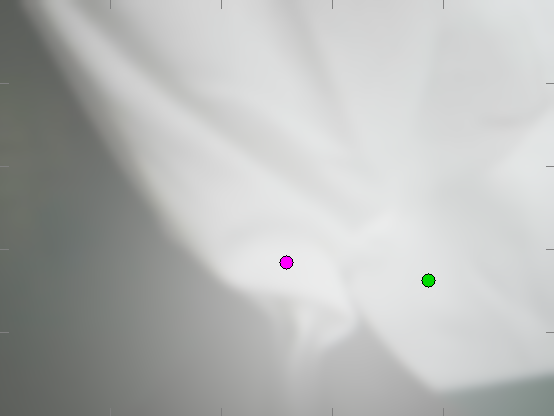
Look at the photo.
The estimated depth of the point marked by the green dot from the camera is 11.4 centimeters.
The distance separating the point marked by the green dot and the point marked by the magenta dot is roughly 3.2 centimeters.
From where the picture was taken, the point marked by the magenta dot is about 10.3 centimeters away.
